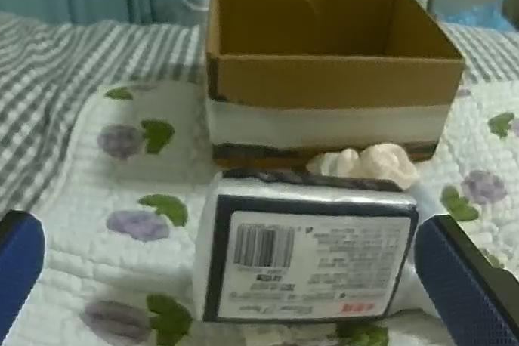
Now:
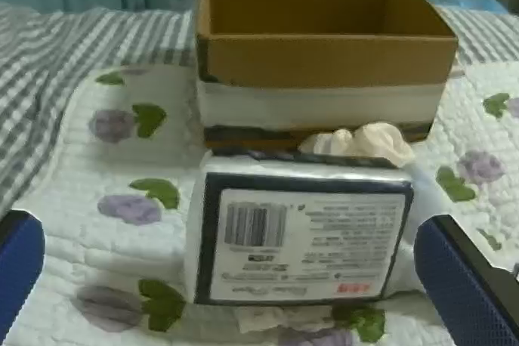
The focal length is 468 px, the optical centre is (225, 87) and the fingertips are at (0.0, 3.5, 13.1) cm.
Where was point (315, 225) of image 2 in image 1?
[322, 247]
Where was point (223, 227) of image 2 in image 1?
[233, 248]
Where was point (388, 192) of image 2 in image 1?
[394, 215]
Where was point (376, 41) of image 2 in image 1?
[383, 63]
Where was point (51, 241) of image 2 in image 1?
[59, 255]
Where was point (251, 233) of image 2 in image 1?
[260, 254]
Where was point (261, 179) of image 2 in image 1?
[269, 202]
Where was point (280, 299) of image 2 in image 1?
[286, 317]
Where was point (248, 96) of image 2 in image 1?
[256, 115]
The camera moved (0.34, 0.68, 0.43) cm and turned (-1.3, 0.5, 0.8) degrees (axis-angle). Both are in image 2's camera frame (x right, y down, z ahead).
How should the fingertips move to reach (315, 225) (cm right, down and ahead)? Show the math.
Match in image 1: (322, 247)
Lens distortion: too large to triangulate
Depth ≈ 22.4 cm
Right of the camera ≈ 4.5 cm
Down from the camera ≈ 6.9 cm
From the fingertips = (right, down, depth) - fingertips = (4.5, 6.9, 22.4) - (0.0, 3.5, 13.1) = (4.5, 3.4, 9.3) cm
Between the fingers? no
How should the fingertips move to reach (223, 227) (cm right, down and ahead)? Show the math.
Match in image 1: (233, 248)
Lens distortion: small
Corrected for the turn = (233, 248) rotated by (1.3, -0.5, -0.8) degrees = (231, 236)
Shift in y = 236 - 227 = 9 px, too small to triangulate
Depth ≈ 22.1 cm
Right of the camera ≈ -0.1 cm
Down from the camera ≈ 6.8 cm
From the fingertips = (right, down, depth) - fingertips = (-0.1, 6.8, 22.1) - (0.0, 3.5, 13.1) = (-0.1, 3.3, 9.0) cm
Between the fingers? no
